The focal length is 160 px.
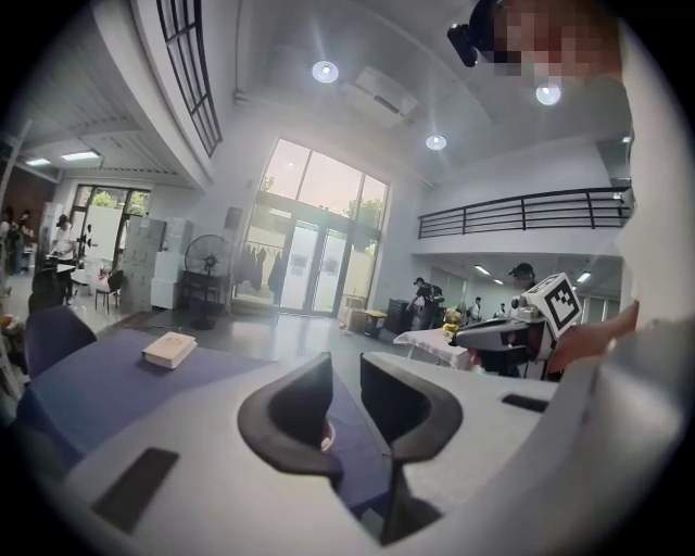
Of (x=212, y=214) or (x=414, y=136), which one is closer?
(x=212, y=214)

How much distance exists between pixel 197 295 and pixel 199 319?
0.553 meters

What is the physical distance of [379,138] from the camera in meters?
3.721

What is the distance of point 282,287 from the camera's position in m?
3.714

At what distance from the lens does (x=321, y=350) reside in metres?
2.460

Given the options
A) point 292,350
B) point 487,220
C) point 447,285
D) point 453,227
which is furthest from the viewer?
point 447,285

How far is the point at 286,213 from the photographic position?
3617 mm

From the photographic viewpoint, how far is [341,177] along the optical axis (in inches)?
165.06

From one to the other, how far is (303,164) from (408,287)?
15.535 feet

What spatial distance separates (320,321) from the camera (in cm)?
381.6

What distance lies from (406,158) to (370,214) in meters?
2.138

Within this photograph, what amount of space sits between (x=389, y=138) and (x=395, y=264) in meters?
3.708

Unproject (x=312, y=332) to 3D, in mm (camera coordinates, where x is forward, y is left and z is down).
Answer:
(3073, 648, 1145)

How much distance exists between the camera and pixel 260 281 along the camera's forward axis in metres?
3.158

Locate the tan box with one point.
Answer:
(169, 349)

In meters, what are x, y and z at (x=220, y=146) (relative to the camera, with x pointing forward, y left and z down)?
(2.474, 2.699, -2.803)

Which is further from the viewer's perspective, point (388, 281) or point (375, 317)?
point (388, 281)

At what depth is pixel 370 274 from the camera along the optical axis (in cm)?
475.0
